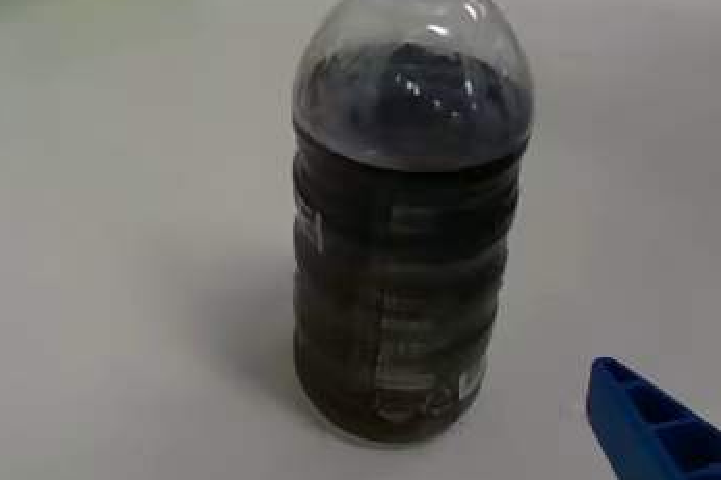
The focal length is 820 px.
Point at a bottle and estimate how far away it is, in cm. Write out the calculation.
Pixel: (406, 179)
Opposite edges: (294, 155), (522, 155)
Apparent size = 522 - 294 = 228 px
True size ≈ 6.4 cm
Depth = focal length × true size / apparent size = 820 × 6.4 / 228 = 23.0 cm
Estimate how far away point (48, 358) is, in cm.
30.9
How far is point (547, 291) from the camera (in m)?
0.335
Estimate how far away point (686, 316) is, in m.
0.323
